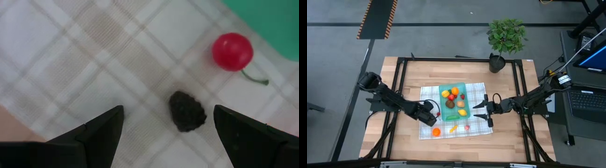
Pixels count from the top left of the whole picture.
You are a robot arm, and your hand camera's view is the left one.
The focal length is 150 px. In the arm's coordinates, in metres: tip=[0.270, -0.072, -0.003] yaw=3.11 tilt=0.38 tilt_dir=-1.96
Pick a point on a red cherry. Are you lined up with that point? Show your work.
Red cherry: pixel (233, 51)
Where the gripper would land: (164, 111)
Offset right in the image ≈ 0.040 m
Offset up in the image ≈ 0.040 m
Image right, in the arm's axes = (cos(yaw), sin(yaw)) = (cos(3.11), sin(3.11)) = (-1.000, 0.032)
Image up, in the arm's axes = (-sin(yaw), cos(yaw)) = (-0.032, -1.000)
Move = offset right · image right + offset up · image up = 0.040 · (-1.000, 0.032) + 0.040 · (-0.032, -1.000) = (-0.041, -0.039) m
New position = tip + move = (0.270, -0.072) + (-0.041, -0.039) = (0.229, -0.111) m
Length of the move = √((-0.041)² + (-0.039)²) = 0.057 m
Lined up (within 0.02 m)? 0.057 ≥ 0.02, so no
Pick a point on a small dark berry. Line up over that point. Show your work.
Small dark berry: pixel (187, 111)
Where the gripper would land: (164, 111)
Offset right in the image ≈ 0.012 m
Offset up in the image ≈ 0.002 m
Image right, in the arm's axes = (cos(yaw), sin(yaw)) = (cos(3.11), sin(3.11)) = (-1.000, 0.032)
Image up, in the arm's axes = (-sin(yaw), cos(yaw)) = (-0.032, -1.000)
Move = offset right · image right + offset up · image up = 0.012 · (-1.000, 0.032) + 0.002 · (-0.032, -1.000) = (-0.012, -0.002) m
New position = tip + move = (0.270, -0.072) + (-0.012, -0.002) = (0.258, -0.074) m
Length of the move = √((-0.012)² + (-0.002)²) = 0.012 m
Lined up to begin with (within 0.02 m)? 0.012 < 0.02, so yes
